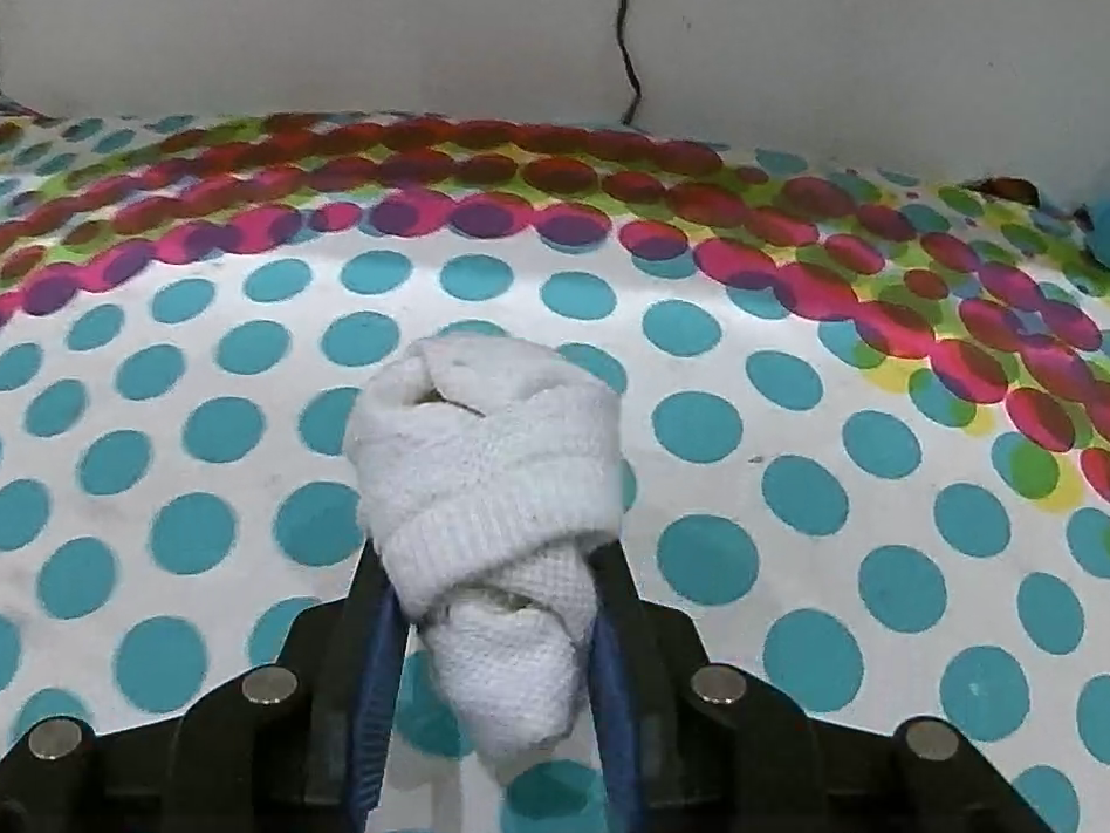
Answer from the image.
Q1. Report the depth value at the dotted tablecloth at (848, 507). Roughly is fine. Answer in a sentence.
A1. It's 17 cm away.

Q2. How far off is the rolled white sock from whoever took this picture? Roughly is fine. Tell me briefly.
A2. 10 cm.

Q3. With the gripper opened to 1.6 cm, will the rolled white sock fit between the fingers?
A3. No.

